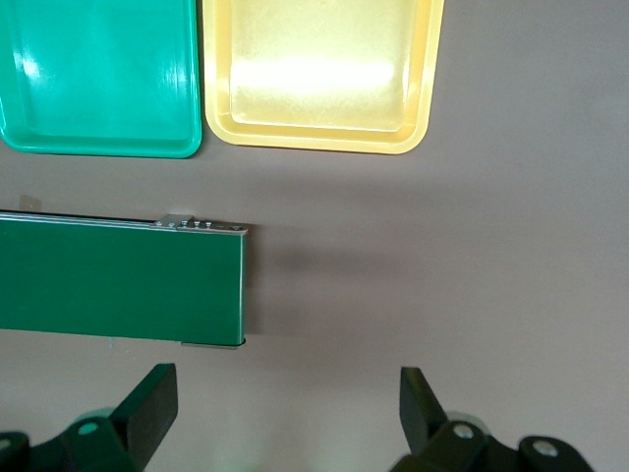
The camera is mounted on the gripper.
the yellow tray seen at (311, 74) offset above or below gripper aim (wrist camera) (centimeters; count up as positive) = 22
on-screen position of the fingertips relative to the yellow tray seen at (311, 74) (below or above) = below
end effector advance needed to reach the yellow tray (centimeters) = 33
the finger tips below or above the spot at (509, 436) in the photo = above
